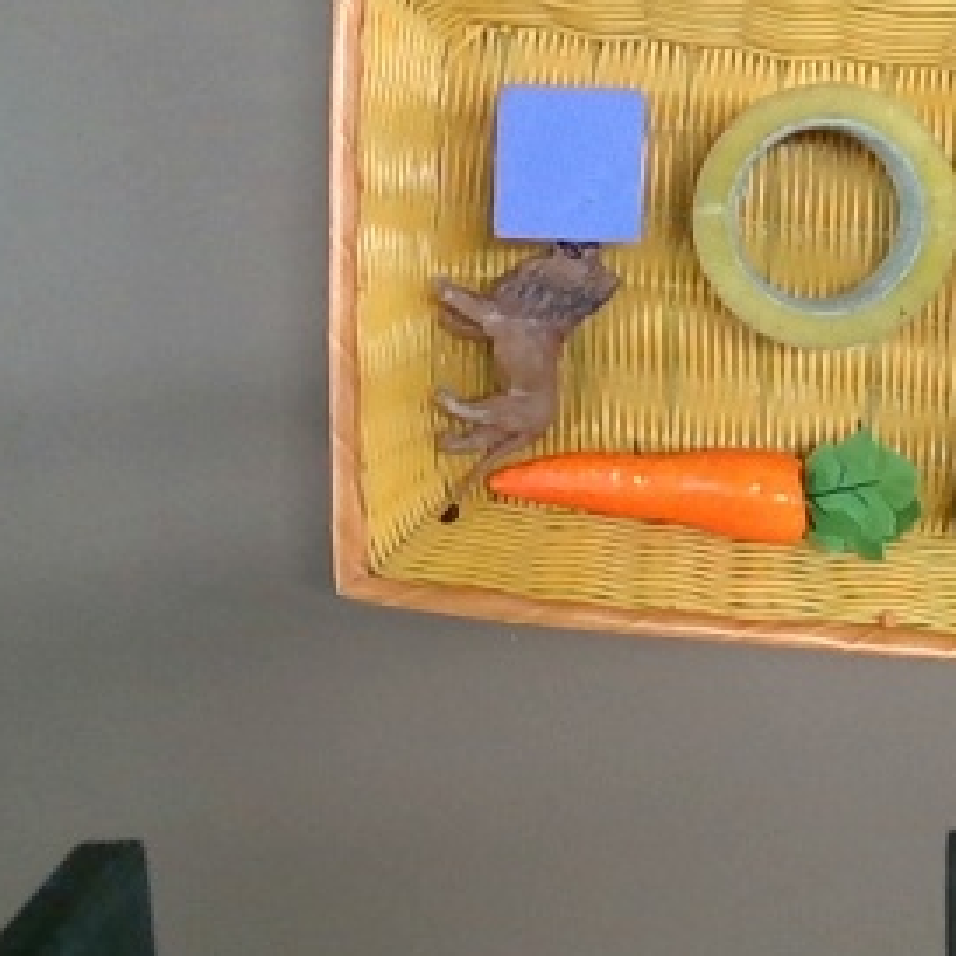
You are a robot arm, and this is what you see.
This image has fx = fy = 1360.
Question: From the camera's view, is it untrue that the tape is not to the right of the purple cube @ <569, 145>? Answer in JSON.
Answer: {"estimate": "yes"}

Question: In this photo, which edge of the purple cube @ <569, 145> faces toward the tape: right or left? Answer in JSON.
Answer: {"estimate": "right"}

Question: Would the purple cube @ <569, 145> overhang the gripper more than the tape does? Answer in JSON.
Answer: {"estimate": "no"}

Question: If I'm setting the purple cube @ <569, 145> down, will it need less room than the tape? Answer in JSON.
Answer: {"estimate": "yes"}

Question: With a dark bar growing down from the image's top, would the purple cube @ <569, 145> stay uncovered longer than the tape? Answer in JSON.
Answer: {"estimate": "no"}

